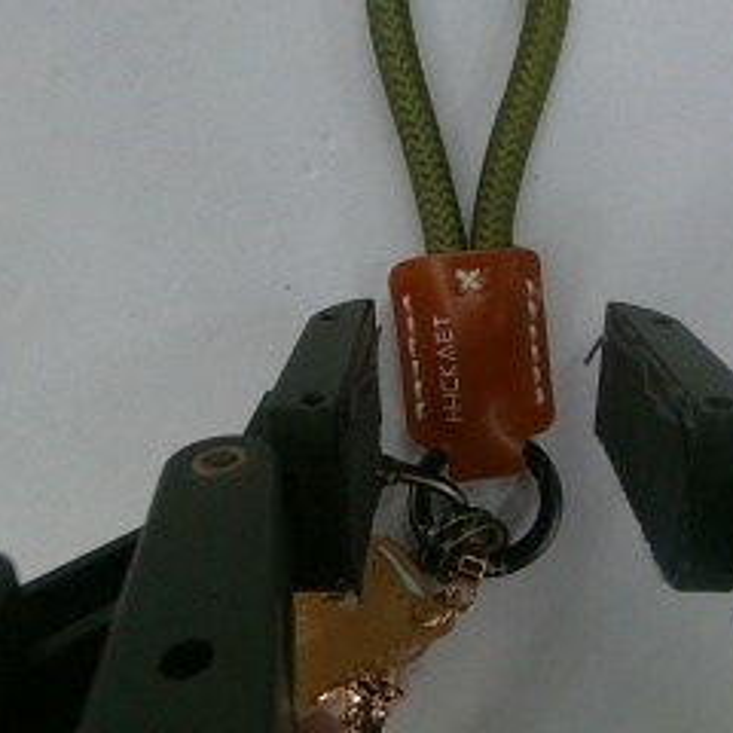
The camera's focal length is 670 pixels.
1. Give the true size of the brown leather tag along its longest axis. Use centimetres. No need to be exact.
From one end to the other, the brown leather tag is roughly 4 centimetres.
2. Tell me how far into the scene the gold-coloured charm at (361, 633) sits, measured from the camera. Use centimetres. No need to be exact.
Judging by eye, the gold-coloured charm at (361, 633) is 12 centimetres from the camera.
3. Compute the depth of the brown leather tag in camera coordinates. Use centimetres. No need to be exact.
Judging by eye, the brown leather tag is 11 centimetres from the camera.
